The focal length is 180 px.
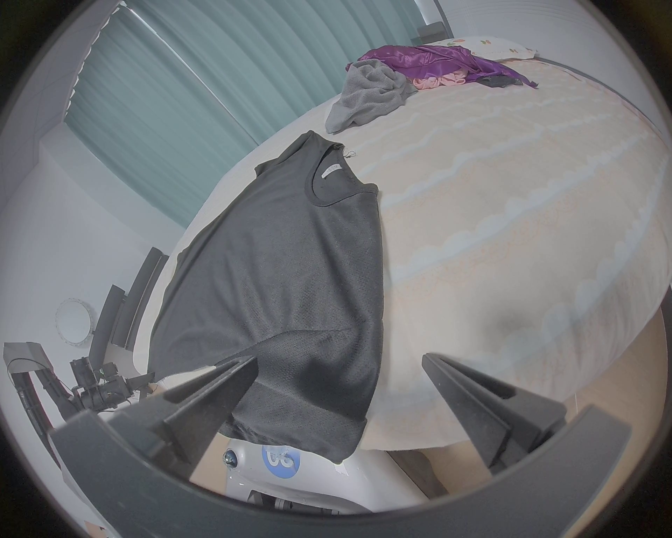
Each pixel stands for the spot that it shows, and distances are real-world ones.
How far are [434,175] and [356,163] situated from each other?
0.12 meters

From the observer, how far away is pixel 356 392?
0.314 feet

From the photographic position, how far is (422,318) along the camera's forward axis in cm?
10.2

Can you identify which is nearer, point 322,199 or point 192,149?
point 322,199

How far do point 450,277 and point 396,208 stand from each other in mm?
83

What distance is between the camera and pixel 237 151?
136.0cm

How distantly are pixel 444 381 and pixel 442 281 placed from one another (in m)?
0.06

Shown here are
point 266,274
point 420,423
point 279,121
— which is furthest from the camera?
point 279,121

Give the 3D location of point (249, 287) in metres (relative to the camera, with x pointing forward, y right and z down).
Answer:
(0.198, -0.101, 0.021)

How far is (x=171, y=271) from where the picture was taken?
0.55 metres

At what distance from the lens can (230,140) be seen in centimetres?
126.1

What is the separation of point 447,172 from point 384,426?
0.698 feet

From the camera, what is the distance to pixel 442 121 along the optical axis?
192 millimetres

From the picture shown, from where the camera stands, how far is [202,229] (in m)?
0.47

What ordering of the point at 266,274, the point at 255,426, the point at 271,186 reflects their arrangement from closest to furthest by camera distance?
1. the point at 255,426
2. the point at 266,274
3. the point at 271,186

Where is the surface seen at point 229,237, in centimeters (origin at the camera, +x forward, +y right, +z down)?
(31.8, -20.6, -6.1)

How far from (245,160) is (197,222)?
1.706 ft

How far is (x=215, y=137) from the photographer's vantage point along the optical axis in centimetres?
120.5

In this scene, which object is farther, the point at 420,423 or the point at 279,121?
the point at 279,121

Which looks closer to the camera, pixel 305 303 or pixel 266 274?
pixel 305 303

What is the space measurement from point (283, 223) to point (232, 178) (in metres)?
0.86

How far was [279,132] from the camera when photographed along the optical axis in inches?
36.62

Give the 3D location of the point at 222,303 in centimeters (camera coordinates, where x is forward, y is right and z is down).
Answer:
(21.3, -14.9, 4.6)
